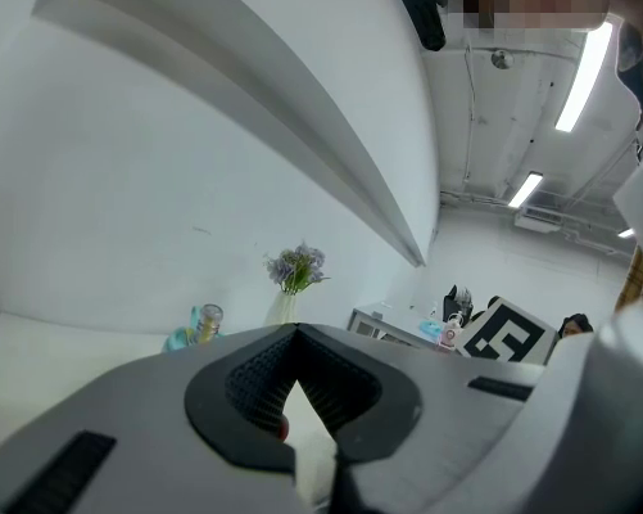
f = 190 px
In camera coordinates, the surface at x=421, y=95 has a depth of 118.6 cm.
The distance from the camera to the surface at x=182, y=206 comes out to 35.0 cm.
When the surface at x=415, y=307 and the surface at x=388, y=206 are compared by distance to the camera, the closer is the surface at x=388, y=206.
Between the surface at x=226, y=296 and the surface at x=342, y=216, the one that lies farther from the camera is the surface at x=342, y=216.
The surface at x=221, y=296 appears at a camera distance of 50.5 cm.
